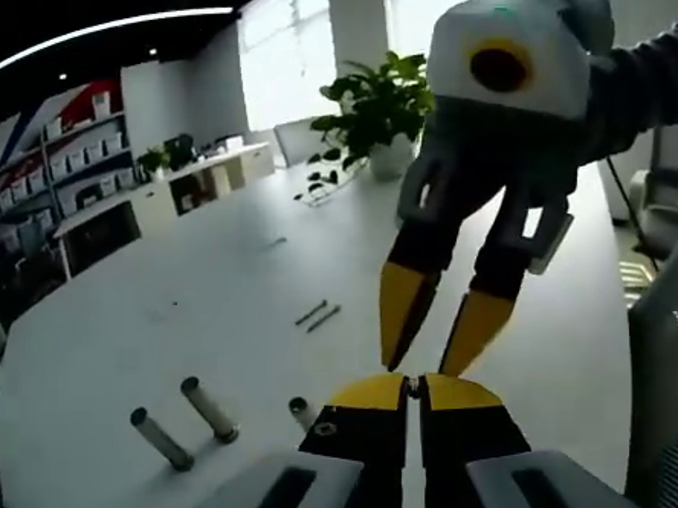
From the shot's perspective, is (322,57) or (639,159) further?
(322,57)

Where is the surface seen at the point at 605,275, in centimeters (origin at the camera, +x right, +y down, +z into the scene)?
(32.3, 3.3, 29.8)

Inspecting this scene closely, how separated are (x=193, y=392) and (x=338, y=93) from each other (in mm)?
807

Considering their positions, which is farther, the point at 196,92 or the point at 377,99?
the point at 196,92

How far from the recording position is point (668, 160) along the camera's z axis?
0.841 m

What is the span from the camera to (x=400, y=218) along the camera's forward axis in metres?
0.155

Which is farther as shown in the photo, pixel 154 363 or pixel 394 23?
pixel 394 23

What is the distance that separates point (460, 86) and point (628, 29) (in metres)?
2.496

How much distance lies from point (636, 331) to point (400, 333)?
0.930ft

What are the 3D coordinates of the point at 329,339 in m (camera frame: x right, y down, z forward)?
(-0.013, 0.091, 0.340)

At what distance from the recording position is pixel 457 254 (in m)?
0.439

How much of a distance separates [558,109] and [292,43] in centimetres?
377.5

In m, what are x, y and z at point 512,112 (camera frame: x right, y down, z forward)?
(0.073, -0.062, 0.116)

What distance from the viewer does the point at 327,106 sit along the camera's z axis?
122.23 inches

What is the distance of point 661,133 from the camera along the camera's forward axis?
822 millimetres

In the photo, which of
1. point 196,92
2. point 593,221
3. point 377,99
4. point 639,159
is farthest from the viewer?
point 196,92

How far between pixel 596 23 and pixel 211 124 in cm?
541.3

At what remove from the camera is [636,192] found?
80.9cm

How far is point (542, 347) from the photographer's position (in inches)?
9.73

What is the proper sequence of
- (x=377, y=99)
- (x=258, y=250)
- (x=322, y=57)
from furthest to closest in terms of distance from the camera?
(x=322, y=57) > (x=377, y=99) > (x=258, y=250)

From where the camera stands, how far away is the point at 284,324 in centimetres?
38.3

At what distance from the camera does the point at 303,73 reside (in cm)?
313.2

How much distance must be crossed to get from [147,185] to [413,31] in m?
2.613
